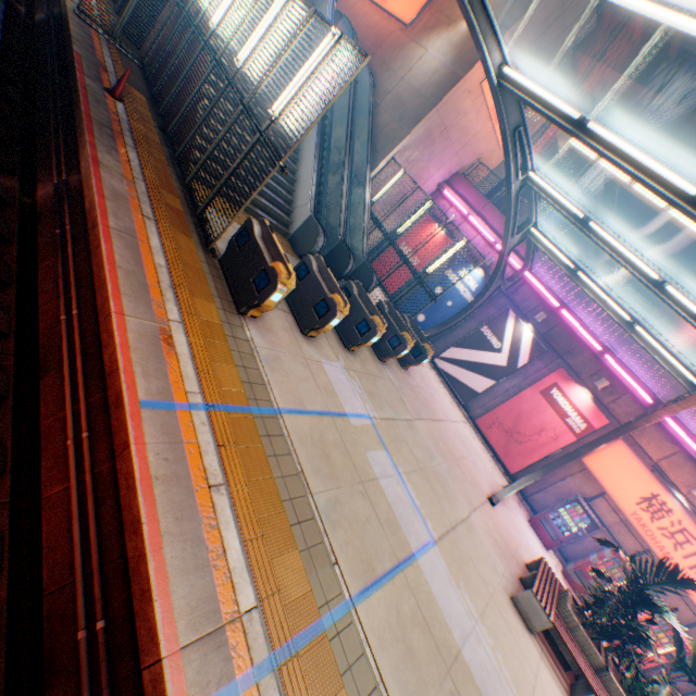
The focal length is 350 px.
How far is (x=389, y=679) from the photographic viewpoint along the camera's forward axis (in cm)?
445

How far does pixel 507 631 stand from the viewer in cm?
732

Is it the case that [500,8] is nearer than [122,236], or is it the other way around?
[122,236]

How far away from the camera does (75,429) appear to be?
4289mm

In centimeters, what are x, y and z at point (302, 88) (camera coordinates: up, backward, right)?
(520, -698, -91)

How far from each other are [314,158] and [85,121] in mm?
7425

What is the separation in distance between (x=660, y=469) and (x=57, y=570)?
55.2ft

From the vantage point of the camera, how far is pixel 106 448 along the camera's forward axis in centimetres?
417

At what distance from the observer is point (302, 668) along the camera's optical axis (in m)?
3.73

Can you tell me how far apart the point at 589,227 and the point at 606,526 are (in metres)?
11.0

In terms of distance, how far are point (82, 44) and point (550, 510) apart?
843 inches

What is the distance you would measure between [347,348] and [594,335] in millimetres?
9958

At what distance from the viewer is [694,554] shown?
11.4 metres

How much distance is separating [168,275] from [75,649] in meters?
5.12

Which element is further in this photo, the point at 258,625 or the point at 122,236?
the point at 122,236

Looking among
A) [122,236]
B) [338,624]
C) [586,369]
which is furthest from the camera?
[586,369]

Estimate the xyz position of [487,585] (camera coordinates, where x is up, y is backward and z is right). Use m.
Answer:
(-5.40, -7.91, 3.18)

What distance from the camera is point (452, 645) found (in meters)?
5.75

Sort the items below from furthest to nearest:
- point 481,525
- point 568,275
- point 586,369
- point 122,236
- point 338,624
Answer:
point 586,369, point 568,275, point 481,525, point 122,236, point 338,624

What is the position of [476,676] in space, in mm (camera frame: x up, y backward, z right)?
(-5402, -5715, 2116)

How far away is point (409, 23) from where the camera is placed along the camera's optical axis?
1722cm

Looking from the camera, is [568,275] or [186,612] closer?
[186,612]

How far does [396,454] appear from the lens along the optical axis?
858cm
